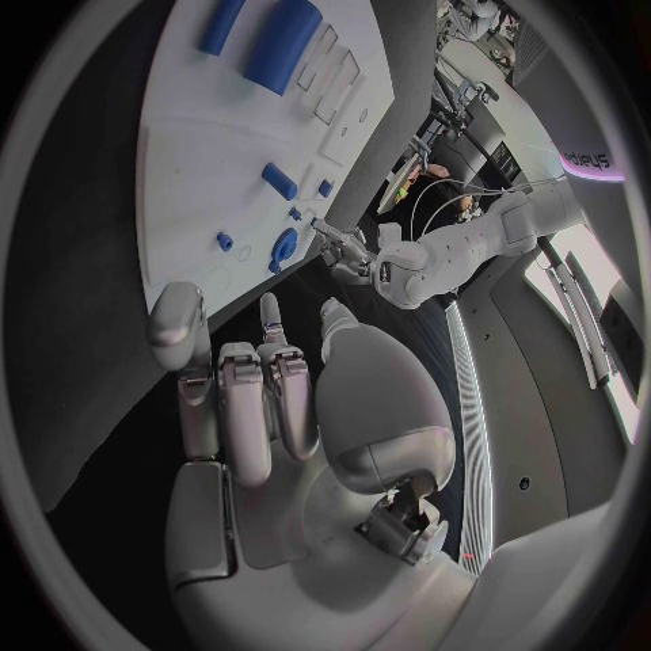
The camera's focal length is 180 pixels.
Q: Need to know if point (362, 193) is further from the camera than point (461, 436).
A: No
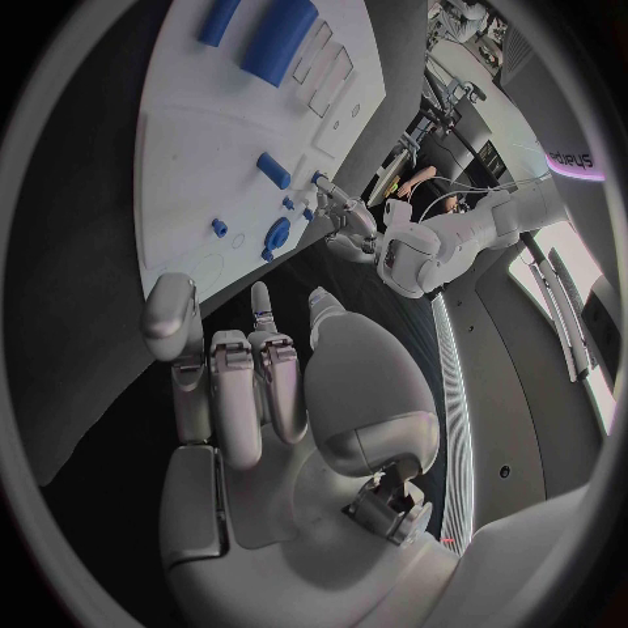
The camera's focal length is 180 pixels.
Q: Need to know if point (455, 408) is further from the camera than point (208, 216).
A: Yes
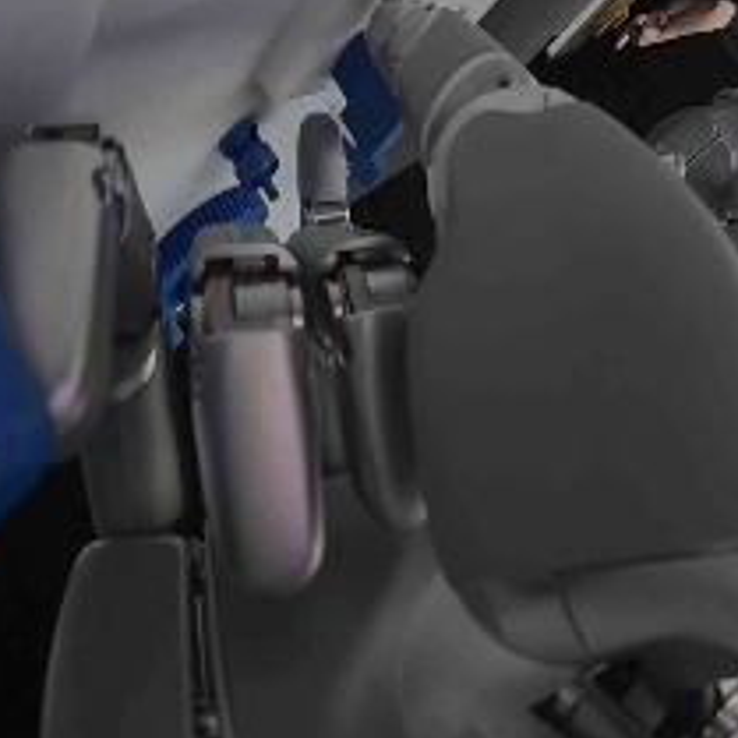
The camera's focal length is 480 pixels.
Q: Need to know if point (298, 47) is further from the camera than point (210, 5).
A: Yes
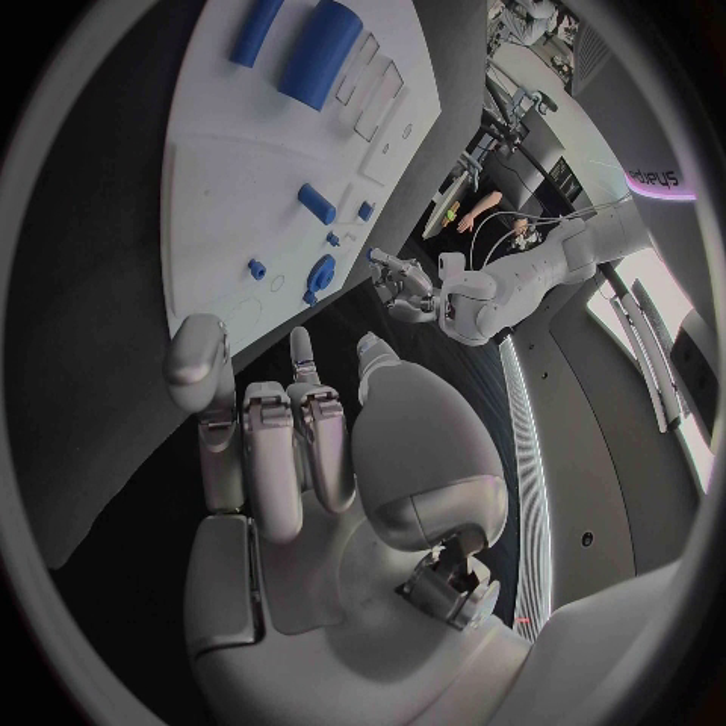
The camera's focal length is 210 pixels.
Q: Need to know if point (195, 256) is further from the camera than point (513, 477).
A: No
